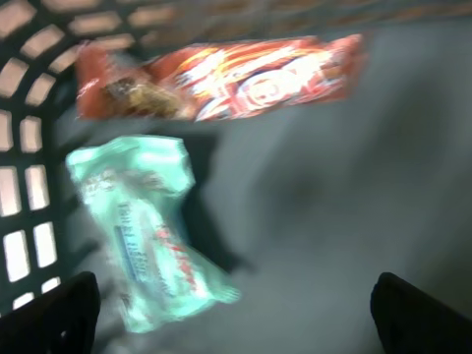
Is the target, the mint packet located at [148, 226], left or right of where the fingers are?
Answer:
Hmm, left.
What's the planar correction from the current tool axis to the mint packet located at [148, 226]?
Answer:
You'd move 0.04 m to the left and 0.02 m down.
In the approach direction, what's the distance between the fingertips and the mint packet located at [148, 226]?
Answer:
About 0.06 m along the axis.
